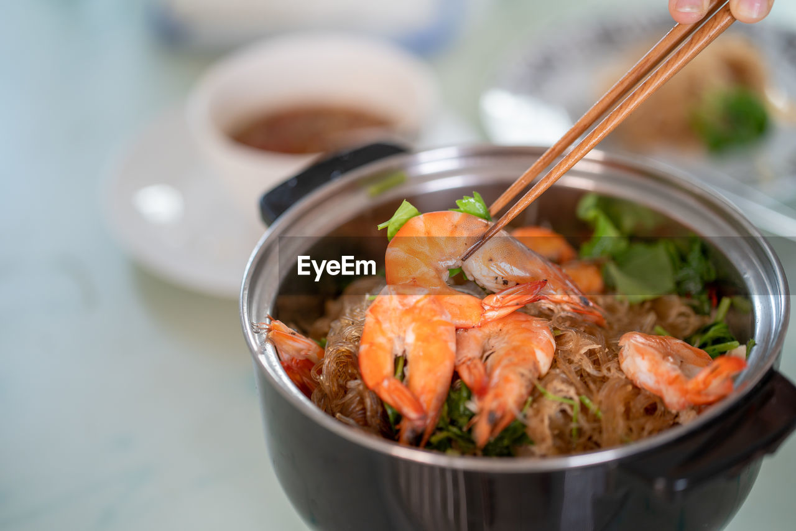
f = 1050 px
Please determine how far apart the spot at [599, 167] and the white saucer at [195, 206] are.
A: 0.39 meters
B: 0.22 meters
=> B
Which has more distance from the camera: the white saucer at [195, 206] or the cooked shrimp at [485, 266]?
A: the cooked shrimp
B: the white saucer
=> B
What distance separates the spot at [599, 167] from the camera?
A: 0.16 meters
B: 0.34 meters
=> B
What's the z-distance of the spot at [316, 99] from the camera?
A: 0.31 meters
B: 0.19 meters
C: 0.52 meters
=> C
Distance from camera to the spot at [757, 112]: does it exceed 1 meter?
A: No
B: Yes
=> A
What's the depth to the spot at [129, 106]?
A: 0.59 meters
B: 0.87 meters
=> A
